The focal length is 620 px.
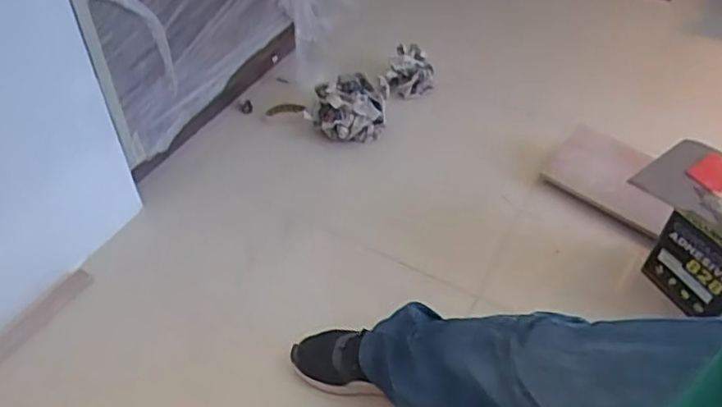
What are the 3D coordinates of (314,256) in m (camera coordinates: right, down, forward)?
(-0.098, 0.112, 1.310)

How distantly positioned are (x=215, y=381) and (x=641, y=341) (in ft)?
2.315

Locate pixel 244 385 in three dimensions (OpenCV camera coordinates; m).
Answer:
(-0.194, 0.303, 1.035)

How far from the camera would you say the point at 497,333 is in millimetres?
734

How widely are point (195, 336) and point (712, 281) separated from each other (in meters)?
0.905

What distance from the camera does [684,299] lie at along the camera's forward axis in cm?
114.3

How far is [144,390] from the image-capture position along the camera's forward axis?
1021mm

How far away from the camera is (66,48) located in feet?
3.340

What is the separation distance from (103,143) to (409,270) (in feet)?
2.115

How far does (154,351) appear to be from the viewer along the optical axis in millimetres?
1054

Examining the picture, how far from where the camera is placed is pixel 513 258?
1300 millimetres

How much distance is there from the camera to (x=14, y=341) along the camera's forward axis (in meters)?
1.034

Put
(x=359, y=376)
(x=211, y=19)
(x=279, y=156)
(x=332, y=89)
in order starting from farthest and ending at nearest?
1. (x=279, y=156)
2. (x=332, y=89)
3. (x=211, y=19)
4. (x=359, y=376)

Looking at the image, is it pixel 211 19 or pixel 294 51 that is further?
pixel 294 51

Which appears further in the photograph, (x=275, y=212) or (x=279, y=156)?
(x=279, y=156)

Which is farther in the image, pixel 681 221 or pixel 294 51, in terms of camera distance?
pixel 294 51

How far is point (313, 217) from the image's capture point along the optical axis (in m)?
1.312

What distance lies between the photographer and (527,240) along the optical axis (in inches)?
51.23

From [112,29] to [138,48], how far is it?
55mm

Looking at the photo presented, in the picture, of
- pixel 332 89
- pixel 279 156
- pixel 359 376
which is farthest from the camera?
pixel 279 156

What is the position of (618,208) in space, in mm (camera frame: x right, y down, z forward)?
(524, 9, 1265)

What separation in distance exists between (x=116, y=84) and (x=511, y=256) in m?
0.844

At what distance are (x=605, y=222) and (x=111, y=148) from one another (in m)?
1.005
